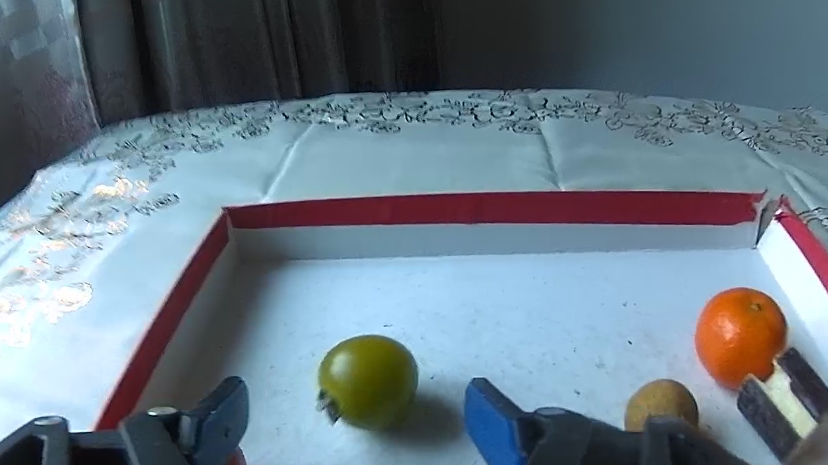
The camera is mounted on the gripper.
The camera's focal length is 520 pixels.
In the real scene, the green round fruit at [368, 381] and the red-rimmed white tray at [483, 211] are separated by twelve centimetres, point to point.
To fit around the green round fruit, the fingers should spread four centimetres.
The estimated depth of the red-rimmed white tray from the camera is twenty-six centimetres.
